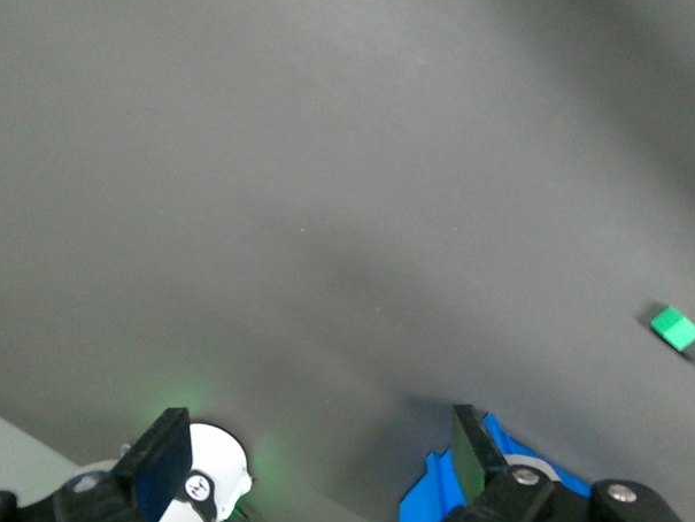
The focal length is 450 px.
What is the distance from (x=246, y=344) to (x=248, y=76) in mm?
389

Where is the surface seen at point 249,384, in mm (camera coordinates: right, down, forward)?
(-159, 201, 721)

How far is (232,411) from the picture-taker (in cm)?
74.1

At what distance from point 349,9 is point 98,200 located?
436 mm

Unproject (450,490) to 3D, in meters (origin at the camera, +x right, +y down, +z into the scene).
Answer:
(0.151, 0.336, 0.642)

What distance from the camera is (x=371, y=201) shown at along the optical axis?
0.610m

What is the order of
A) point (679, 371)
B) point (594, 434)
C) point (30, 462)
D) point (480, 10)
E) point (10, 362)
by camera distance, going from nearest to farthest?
point (480, 10) < point (679, 371) < point (594, 434) < point (10, 362) < point (30, 462)

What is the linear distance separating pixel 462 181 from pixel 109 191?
49.6 cm

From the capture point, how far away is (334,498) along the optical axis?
2.564ft

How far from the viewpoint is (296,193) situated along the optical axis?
24.26 inches

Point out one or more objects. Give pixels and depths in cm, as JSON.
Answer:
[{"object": "green cube", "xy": [676, 328], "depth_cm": 59.6}]

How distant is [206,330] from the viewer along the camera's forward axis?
2.285 feet

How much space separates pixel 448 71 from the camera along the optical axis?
550mm

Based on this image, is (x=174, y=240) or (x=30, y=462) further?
(x=30, y=462)

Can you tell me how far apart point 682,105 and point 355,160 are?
40.5 cm

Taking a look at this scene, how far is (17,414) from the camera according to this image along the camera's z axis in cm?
78.6

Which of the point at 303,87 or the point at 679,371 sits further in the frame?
the point at 679,371

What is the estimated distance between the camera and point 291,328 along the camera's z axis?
26.83 inches
